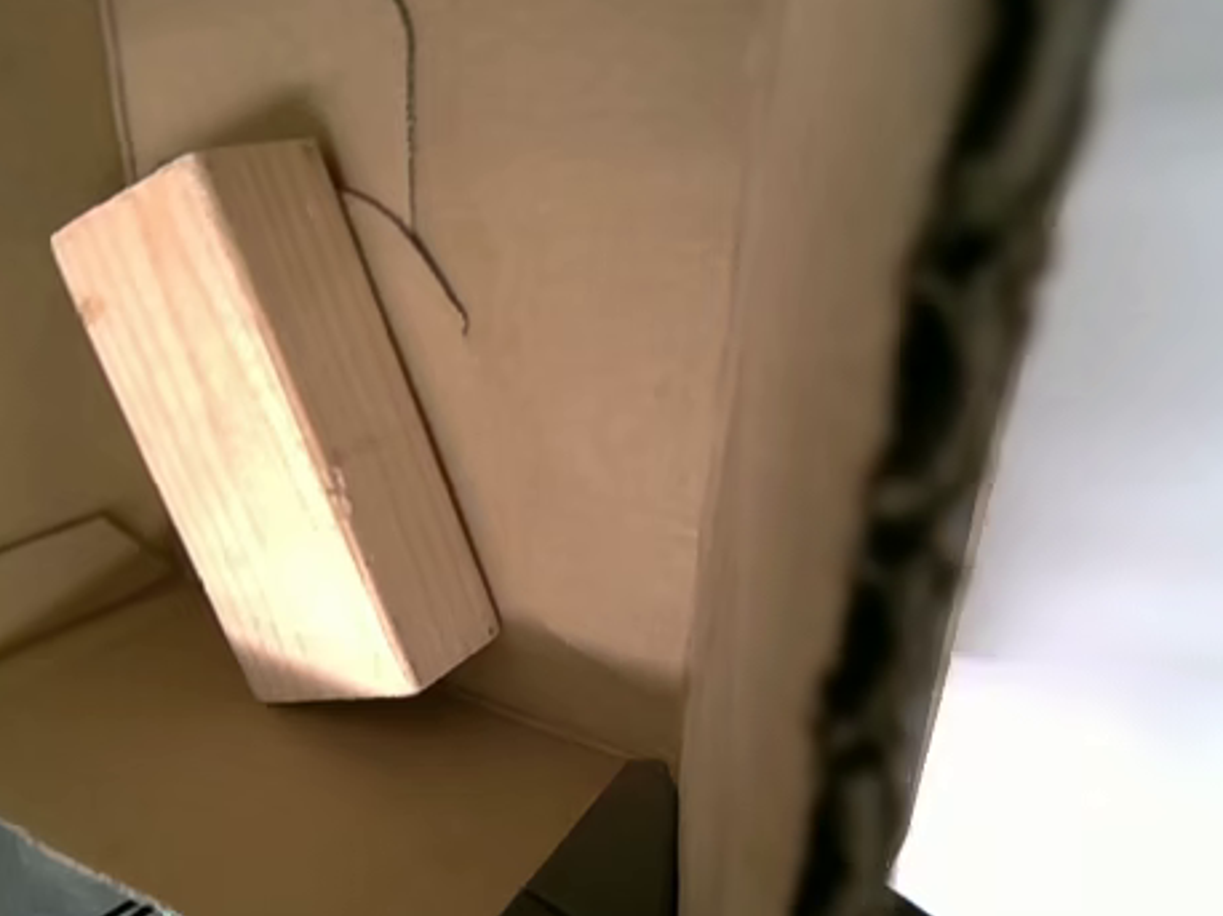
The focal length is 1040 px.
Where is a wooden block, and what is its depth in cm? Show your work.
Pixel: (222, 289)
Opposite edges: (170, 167), (403, 692)
Apparent size = √((403 − 170)² + (692 − 167)²) = 574 px
Physical size ≈ 12.2 cm
Depth = focal length × physical size ÷ apparent size = 1040 × 12.2 ÷ 574 = 22.1 cm
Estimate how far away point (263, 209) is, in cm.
22.0
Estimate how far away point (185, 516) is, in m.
0.260
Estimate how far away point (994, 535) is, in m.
0.202
